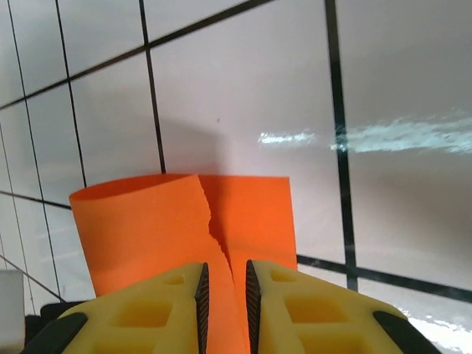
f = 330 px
What is the remaining forward travel for the fingers to reach the thin bright orange paper sheet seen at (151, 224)? [inches] -> 1.9
Left/right offset of the thin bright orange paper sheet with respect to the end effector? [inches] Use signs: + is right. -> -1.3
